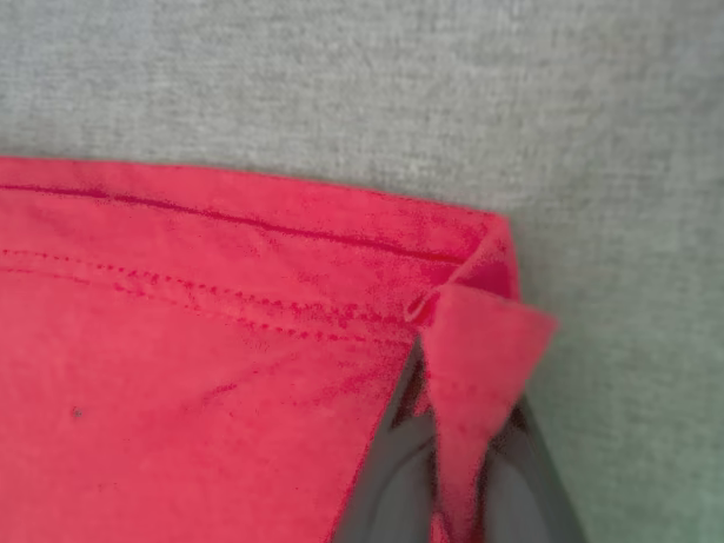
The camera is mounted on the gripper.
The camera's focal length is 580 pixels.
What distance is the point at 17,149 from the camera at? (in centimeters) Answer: ~13.2 cm.
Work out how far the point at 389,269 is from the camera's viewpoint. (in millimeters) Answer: ~97 mm.
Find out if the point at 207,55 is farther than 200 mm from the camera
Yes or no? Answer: No.
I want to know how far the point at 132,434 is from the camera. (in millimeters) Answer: ~121 mm.
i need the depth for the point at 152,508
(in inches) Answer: ~4.7 in.
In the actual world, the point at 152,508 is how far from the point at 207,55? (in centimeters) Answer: ~8.8 cm.
